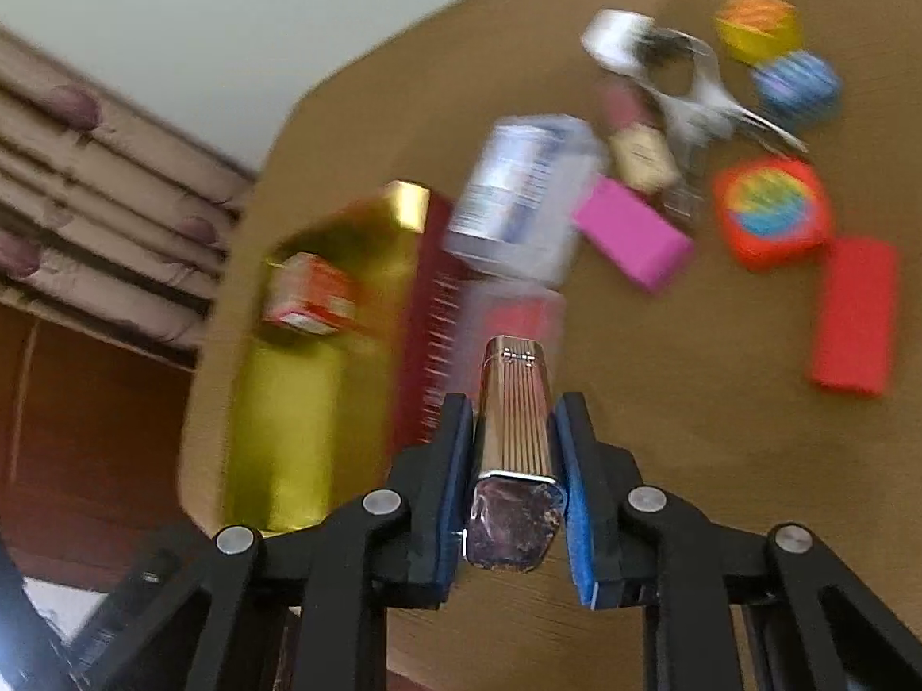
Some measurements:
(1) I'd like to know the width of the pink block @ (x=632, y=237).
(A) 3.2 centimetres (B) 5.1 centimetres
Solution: A
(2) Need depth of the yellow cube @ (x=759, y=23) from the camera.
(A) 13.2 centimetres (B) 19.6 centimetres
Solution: B
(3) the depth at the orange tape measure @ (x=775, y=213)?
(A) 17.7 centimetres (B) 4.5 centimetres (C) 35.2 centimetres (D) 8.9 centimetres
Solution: A
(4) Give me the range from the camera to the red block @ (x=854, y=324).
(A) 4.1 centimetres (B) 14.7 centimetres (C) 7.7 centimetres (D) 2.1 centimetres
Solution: B
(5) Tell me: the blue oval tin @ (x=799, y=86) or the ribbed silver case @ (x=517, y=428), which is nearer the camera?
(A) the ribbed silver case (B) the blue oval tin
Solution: A
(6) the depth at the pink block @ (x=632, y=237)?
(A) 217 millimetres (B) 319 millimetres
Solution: A
